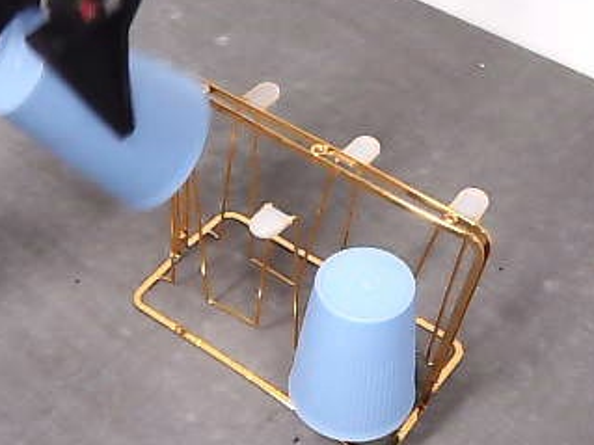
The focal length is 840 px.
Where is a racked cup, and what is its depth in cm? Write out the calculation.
Pixel: (354, 349)
Endpoints: (298, 345), (416, 345)
Size in the image = 416 − 298 = 118 px
Physical size ≈ 6.7 cm
Distance from the camera = focal length × physical size / size in the image = 840 × 6.7 / 118 = 47.7 cm
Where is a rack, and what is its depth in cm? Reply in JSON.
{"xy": [202, 319], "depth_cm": 63.2}
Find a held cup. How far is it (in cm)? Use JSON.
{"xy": [146, 151], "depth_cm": 47.4}
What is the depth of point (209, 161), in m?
0.736
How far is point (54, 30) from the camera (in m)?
0.416
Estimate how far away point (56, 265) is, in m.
0.658
